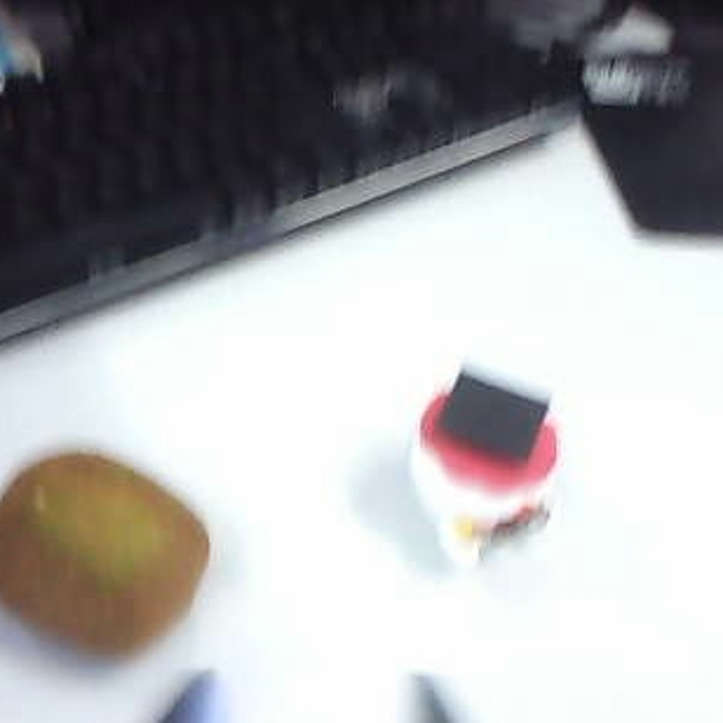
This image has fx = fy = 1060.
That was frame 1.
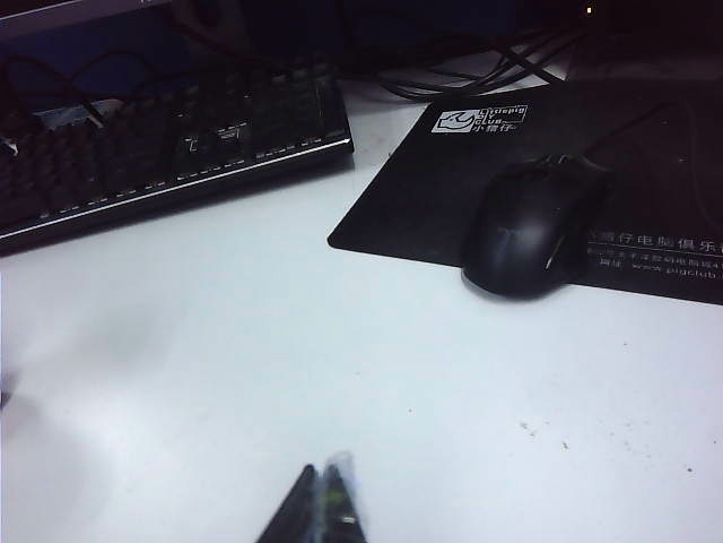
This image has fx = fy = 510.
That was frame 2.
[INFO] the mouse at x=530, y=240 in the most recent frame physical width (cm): 6.1
